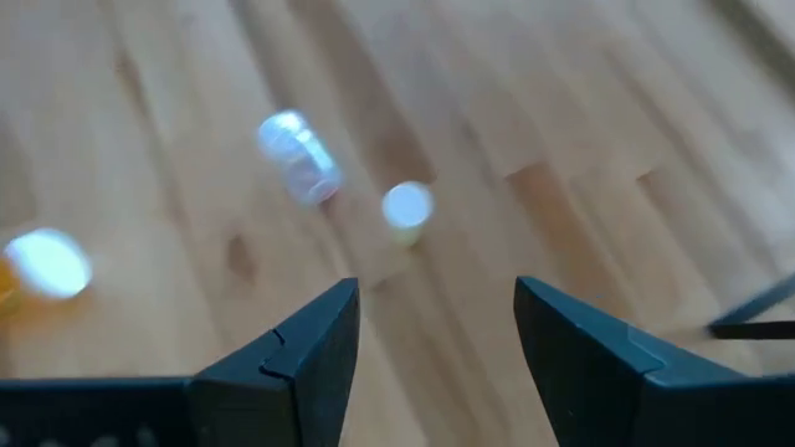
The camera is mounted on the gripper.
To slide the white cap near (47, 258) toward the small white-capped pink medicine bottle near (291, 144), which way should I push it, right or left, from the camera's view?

right

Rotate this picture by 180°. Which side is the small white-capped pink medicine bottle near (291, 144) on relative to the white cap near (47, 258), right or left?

left

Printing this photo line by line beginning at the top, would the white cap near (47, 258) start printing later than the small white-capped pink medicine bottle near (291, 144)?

yes

